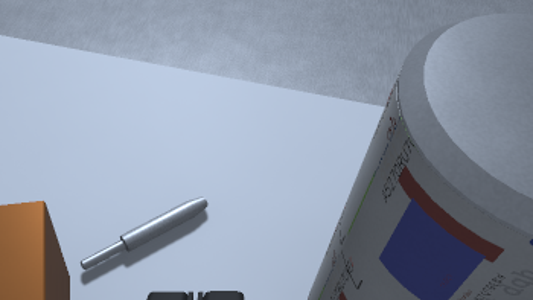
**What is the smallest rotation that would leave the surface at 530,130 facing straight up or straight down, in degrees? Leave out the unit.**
0

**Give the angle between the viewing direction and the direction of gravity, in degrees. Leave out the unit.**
41

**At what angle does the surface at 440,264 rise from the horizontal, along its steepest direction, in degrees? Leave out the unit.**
90

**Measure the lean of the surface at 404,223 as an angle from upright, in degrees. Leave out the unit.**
0

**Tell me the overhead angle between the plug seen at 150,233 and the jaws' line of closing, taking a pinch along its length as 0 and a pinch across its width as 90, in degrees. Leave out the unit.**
36

